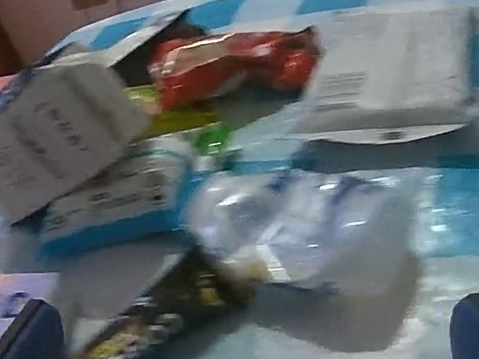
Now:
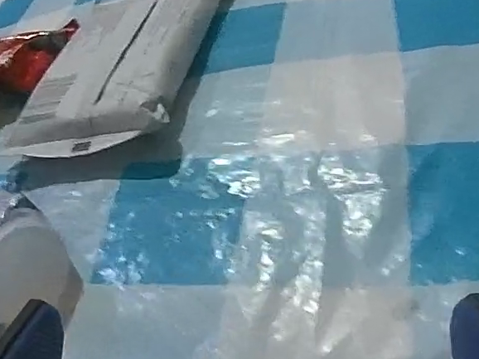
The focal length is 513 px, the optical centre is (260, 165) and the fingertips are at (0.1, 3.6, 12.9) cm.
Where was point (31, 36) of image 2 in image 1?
[280, 34]
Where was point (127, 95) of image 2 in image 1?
[437, 92]
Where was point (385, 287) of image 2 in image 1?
out of view
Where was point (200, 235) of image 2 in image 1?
out of view
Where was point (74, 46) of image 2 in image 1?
[339, 47]
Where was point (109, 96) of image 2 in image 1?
[416, 93]
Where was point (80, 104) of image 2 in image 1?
[384, 97]
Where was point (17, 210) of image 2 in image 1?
[362, 186]
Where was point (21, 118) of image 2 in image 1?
[305, 108]
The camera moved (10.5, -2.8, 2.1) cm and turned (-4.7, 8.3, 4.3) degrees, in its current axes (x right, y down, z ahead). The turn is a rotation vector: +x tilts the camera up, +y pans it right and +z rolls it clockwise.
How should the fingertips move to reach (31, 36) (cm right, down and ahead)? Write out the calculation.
In image 1: (280, 34)
Lens distortion: too large to triangulate
Depth by eye ~ 29.3 cm
Right of the camera ~ -14.5 cm
Down from the camera ~ -8.2 cm
Offset = (right, down, depth) - fingertips = (-14.5, -8.2, 29.3) - (0.1, 3.6, 12.9) = (-14.6, -11.8, 16.4) cm
Between the fingers? no
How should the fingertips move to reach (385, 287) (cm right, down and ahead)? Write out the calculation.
In image 1: out of view, so can't triangulate
Depth by eye ~ 14.9 cm
Right of the camera ~ 3.8 cm
Down from the camera ~ 3.7 cm
Offset = (right, down, depth) - fingertips = (3.8, 3.7, 14.9) - (0.1, 3.6, 12.9) = (3.7, 0.1, 2.0) cm
Between the fingers? no
